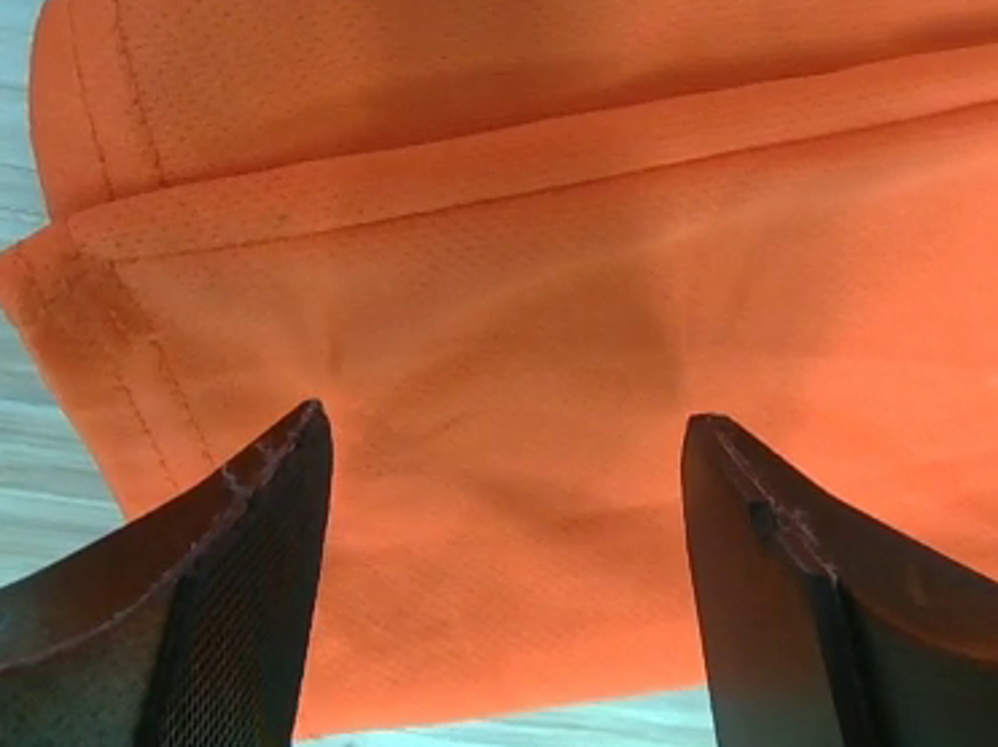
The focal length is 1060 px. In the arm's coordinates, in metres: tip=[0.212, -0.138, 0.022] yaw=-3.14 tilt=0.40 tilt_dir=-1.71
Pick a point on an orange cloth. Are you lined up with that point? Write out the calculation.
Orange cloth: at (568, 55)
Where the gripper would land: (511, 406)
Error right in the picture ≈ 0.008 m
Error up in the picture ≈ 0.051 m
Picture right, in the arm's axes = (cos(yaw), sin(yaw)) = (cos(-3.14), sin(-3.14)) = (-1.000, -0.002)
Picture up, in the arm's axes = (-sin(yaw), cos(yaw)) = (0.002, -1.000)
Move = error right × picture right + error up × picture up = 0.008 × (-1.000, -0.002) + 0.051 × (0.002, -1.000) = (-0.008, -0.051) m
New position = tip + move = (0.212, -0.138) + (-0.008, -0.051) = (0.204, -0.189) m
Length of the move = √((-0.008)² + (-0.051)²) = 0.052 m
Lined up (within 0.02 m)? 0.052 ≥ 0.02, so no
